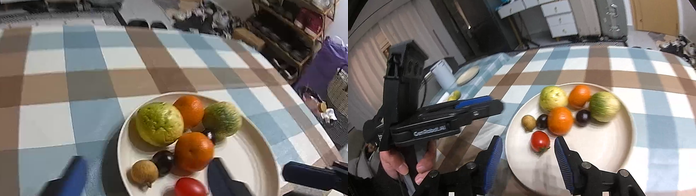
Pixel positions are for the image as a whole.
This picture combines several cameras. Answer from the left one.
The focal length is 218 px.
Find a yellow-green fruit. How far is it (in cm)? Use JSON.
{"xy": [160, 123], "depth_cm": 21.7}
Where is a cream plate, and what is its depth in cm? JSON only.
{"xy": [255, 164], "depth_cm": 25.1}
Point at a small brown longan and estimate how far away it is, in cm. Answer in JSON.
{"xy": [144, 172], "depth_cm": 19.2}
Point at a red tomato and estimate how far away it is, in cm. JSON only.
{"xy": [191, 192], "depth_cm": 18.4}
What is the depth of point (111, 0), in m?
1.545
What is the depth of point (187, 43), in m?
0.465
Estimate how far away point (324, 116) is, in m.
0.723
